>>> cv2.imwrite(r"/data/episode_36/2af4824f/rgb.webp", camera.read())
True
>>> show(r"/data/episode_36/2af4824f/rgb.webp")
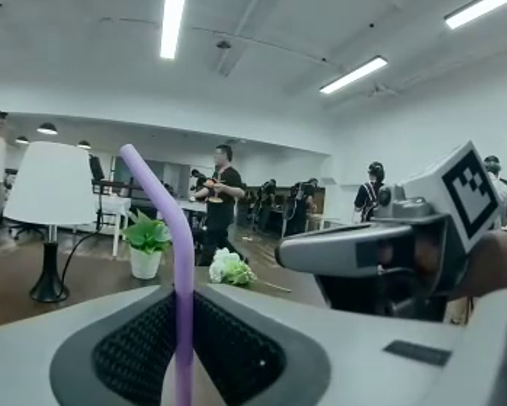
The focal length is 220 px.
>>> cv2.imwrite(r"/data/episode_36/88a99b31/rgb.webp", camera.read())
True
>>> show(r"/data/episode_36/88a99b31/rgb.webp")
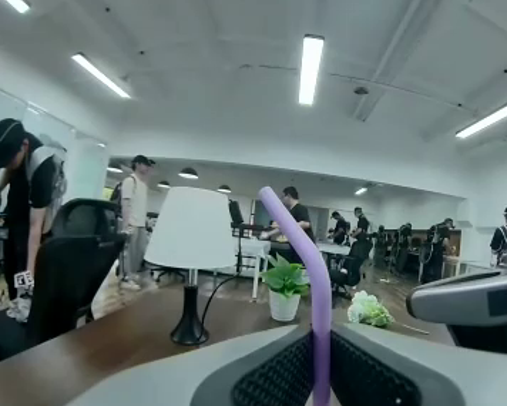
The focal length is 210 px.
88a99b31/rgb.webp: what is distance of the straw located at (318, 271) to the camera 0.09m
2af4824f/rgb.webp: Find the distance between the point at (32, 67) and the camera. 2.23m
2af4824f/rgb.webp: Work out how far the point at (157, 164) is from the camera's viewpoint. 4.54m
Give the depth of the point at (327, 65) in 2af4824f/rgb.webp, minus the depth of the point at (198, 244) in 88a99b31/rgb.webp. 2.85m
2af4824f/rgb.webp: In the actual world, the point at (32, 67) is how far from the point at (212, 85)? 3.65m
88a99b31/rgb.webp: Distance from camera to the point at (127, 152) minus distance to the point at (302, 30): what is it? 2.11m
